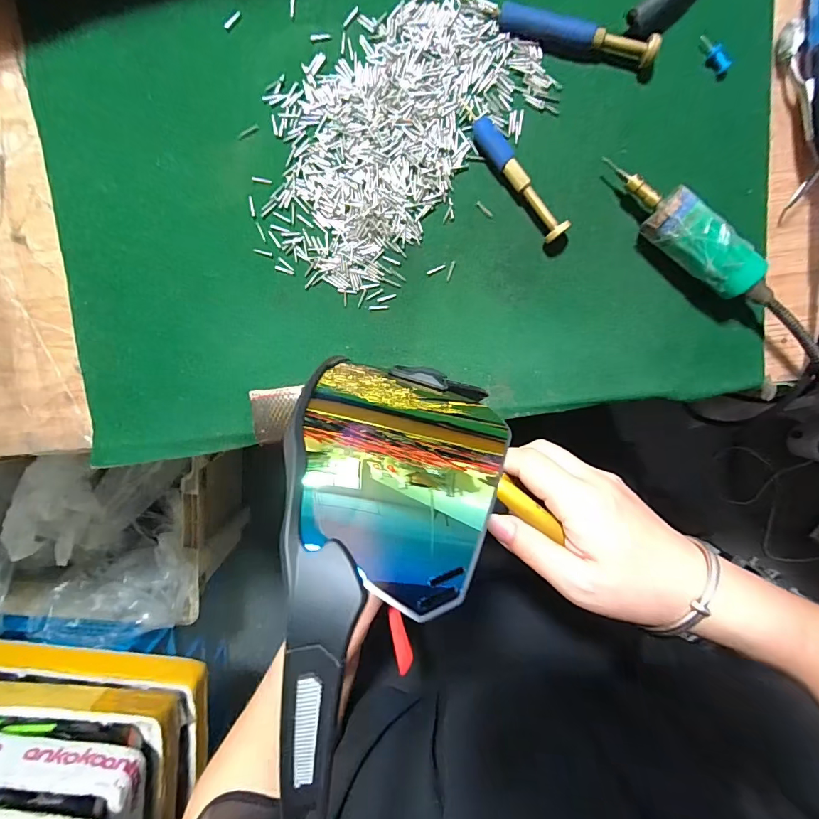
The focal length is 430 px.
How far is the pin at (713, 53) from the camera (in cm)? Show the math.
Edges: (701, 35), (725, 74)
True size ≈ 2.5 cm
Size in the image = √((725 - 701)² + (74 - 35)²) = 46 px
Depth = focal length · true size / size in the image = 430 · 2.5 / 46 = 23.4 cm
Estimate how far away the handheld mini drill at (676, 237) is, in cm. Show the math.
Edges: (604, 160), (762, 286)
True size ≈ 11.3 cm
Size in the image = √((762 - 604)² + (286 - 160)²) = 202 px
Depth = focal length · true size / size in the image = 430 · 11.3 / 202 = 24.1 cm
